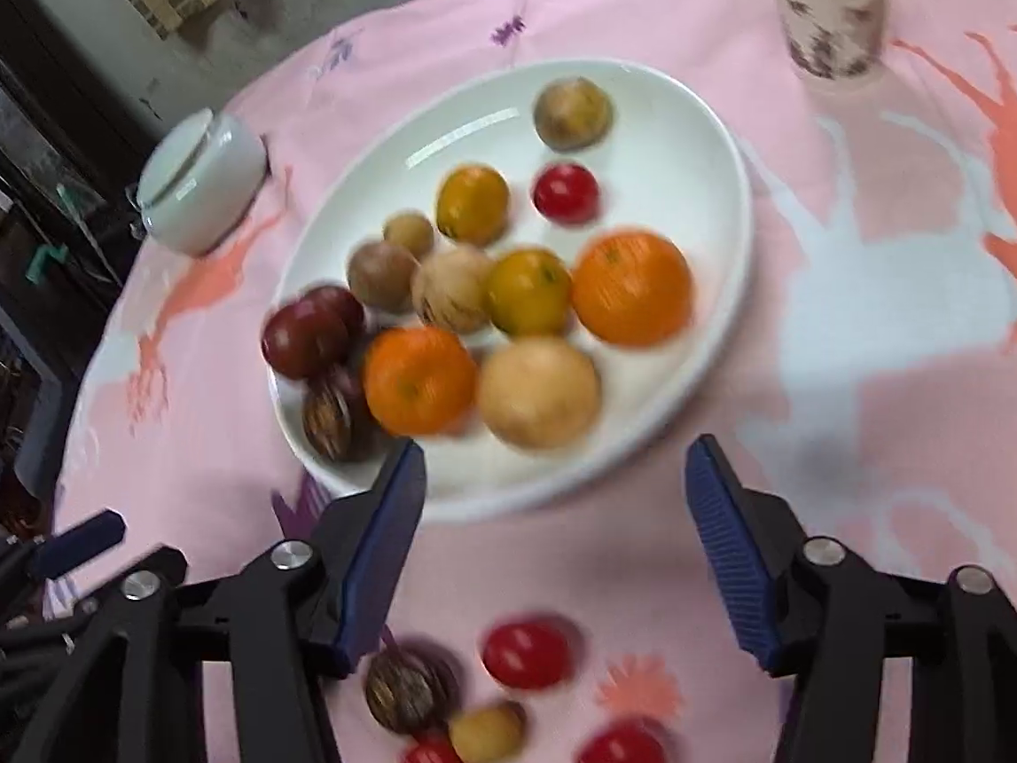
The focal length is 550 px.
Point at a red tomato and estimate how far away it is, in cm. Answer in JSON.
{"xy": [563, 192], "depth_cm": 24.8}
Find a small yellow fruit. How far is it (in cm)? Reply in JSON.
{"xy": [484, 736], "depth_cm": 15.0}
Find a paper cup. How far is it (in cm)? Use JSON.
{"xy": [833, 31], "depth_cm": 21.3}
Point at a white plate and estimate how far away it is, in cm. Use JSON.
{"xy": [666, 168], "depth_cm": 25.8}
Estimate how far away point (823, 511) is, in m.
0.17
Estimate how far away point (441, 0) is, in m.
0.46
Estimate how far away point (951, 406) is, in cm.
16.0
